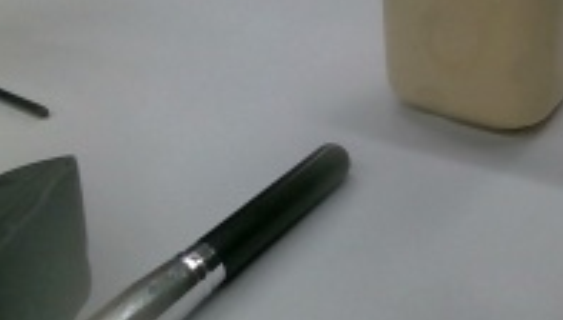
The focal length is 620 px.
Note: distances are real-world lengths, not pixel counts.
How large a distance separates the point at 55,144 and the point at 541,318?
240 millimetres

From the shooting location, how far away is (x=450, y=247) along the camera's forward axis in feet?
0.724

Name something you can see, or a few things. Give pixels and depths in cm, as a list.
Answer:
- brush (210, 252): 21.5 cm

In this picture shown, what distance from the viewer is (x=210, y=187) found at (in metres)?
0.271

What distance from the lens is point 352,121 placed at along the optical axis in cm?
29.9

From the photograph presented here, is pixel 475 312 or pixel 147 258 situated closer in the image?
pixel 475 312

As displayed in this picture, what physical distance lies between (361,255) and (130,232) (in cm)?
9.4

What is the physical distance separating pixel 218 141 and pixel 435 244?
0.122 meters

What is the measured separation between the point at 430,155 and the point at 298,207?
68 millimetres

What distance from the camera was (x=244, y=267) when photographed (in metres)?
0.225

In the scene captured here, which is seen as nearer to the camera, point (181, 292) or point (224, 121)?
point (181, 292)

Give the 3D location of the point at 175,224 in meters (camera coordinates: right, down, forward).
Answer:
(-0.042, 0.026, 0.254)

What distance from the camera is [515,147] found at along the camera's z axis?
264 mm

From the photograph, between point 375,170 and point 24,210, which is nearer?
point 24,210

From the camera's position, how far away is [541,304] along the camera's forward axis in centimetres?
19.4

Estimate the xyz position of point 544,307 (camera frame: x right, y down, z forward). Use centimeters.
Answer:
(8.4, 4.7, 19.3)

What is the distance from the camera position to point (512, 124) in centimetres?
26.4

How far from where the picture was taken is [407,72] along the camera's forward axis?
28.7 cm
